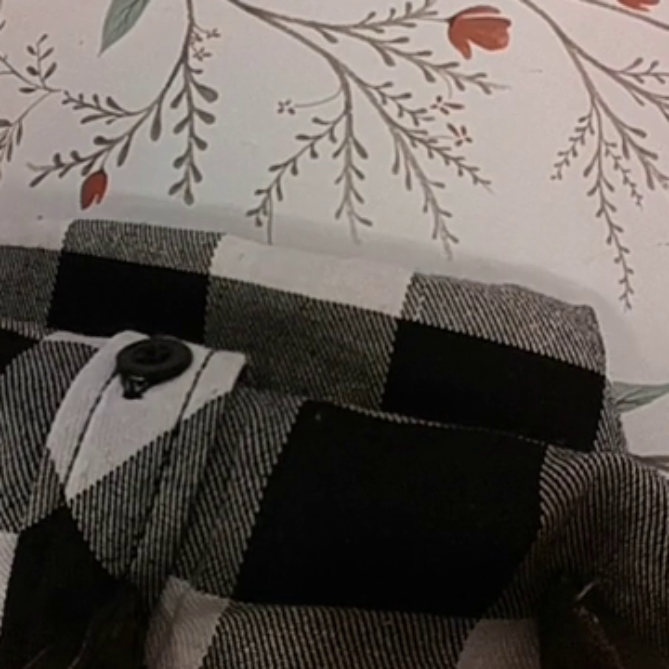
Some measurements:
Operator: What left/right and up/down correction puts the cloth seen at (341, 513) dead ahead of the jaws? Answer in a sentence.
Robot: Lining the jaws up with the cloth requires a translation of 0 mm to the left and 21 mm up.
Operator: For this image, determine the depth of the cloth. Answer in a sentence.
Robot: The cloth is at a depth of 86 mm.
